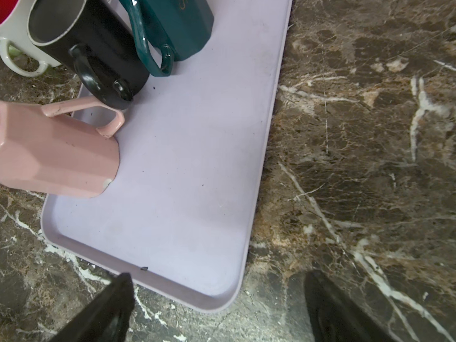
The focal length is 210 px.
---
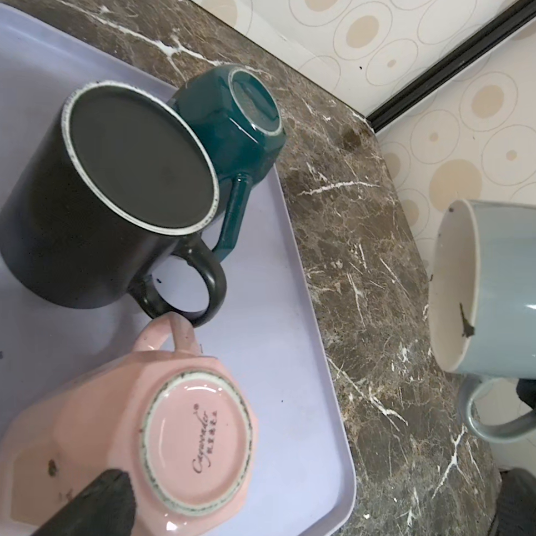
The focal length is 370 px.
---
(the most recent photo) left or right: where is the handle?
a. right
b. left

a

